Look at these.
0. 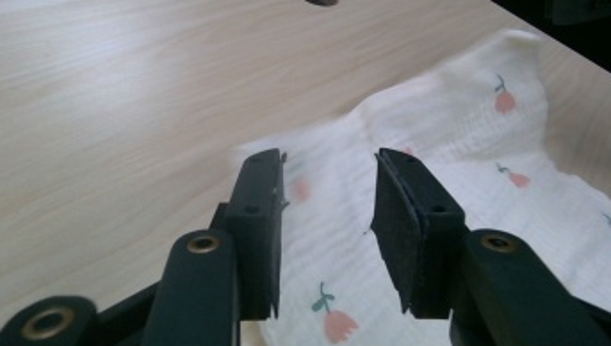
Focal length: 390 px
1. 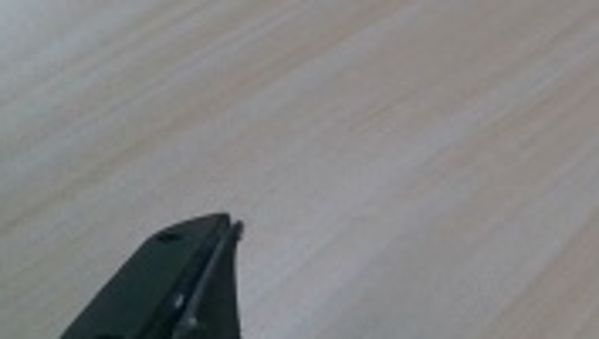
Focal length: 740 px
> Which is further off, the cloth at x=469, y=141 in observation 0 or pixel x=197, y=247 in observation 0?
I think the cloth at x=469, y=141 in observation 0.
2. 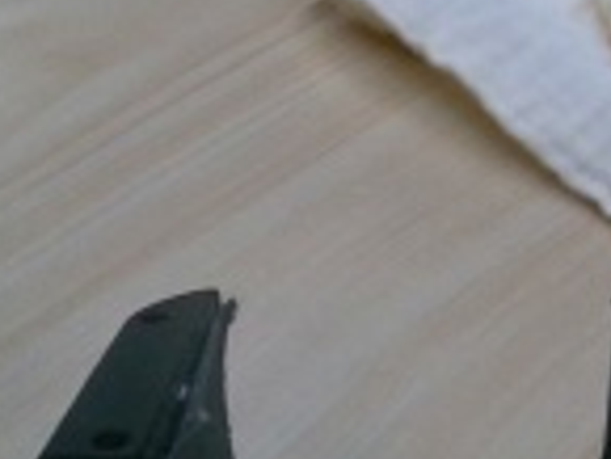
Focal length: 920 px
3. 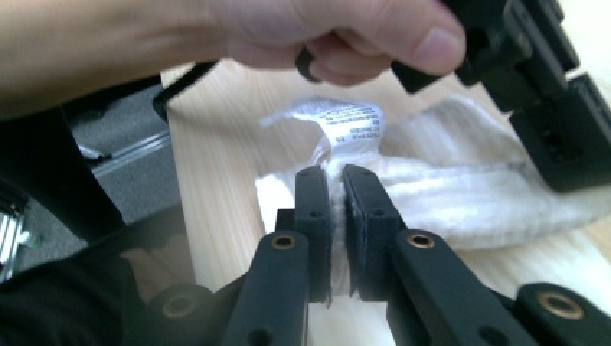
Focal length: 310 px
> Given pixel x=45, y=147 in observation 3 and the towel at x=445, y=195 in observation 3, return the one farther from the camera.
Pixel x=45, y=147 in observation 3 is farther.
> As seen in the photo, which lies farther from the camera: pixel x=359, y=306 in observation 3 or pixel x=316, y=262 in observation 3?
Pixel x=359, y=306 in observation 3 is farther.
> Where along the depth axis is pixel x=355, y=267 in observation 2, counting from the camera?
I'd estimate 186 mm.
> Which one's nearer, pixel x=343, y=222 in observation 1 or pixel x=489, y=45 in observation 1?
Pixel x=343, y=222 in observation 1 is closer to the camera.
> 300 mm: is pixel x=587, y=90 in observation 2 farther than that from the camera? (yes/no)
no
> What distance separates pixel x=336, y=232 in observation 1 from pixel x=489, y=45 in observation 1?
Somewhere around 83 mm.
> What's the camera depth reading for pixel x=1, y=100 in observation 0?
Roughly 229 mm from the viewpoint.
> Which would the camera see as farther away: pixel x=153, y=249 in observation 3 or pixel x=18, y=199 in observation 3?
Pixel x=18, y=199 in observation 3, by depth.
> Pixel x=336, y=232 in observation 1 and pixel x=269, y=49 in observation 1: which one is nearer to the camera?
Pixel x=336, y=232 in observation 1, I think.
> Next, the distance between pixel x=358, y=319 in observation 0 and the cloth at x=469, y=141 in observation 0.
About 162 mm, straight-line.
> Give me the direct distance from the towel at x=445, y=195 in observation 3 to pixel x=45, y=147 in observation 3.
Just about 389 mm.
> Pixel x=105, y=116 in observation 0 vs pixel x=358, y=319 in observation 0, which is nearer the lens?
That would be pixel x=358, y=319 in observation 0.
